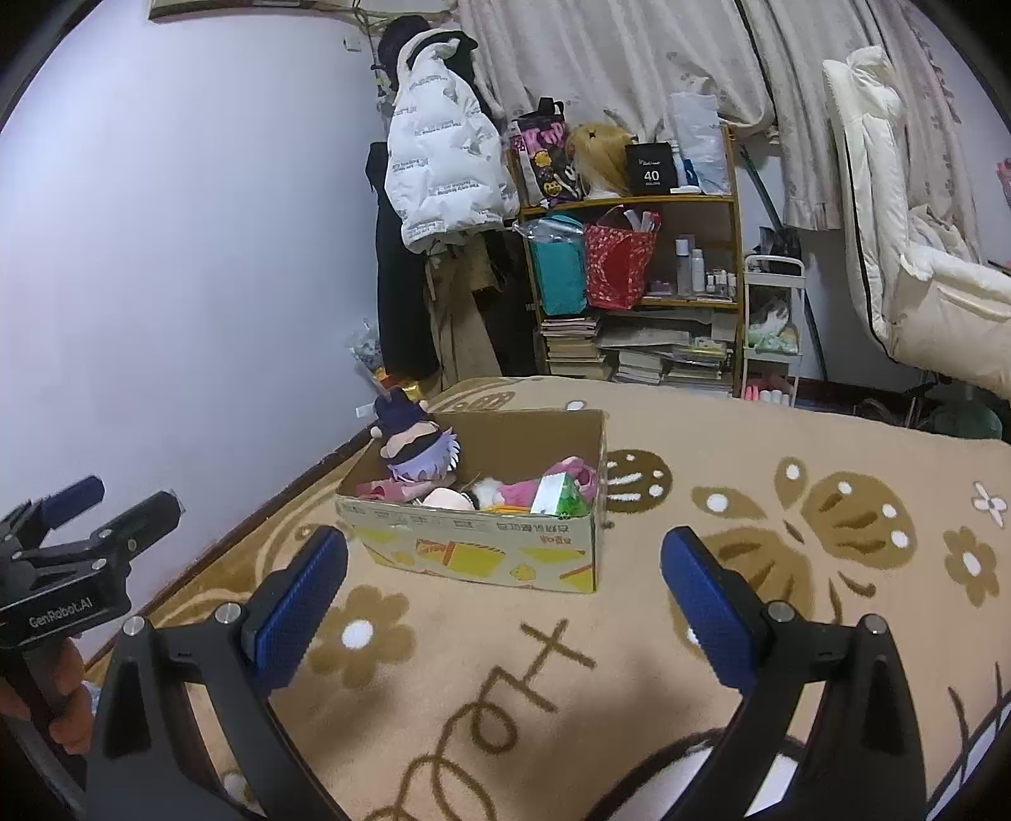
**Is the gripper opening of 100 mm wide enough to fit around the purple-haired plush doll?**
Yes.

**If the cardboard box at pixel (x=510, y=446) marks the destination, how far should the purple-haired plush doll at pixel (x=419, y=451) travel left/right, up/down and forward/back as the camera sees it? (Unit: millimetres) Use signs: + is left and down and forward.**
[-99, -5, 19]

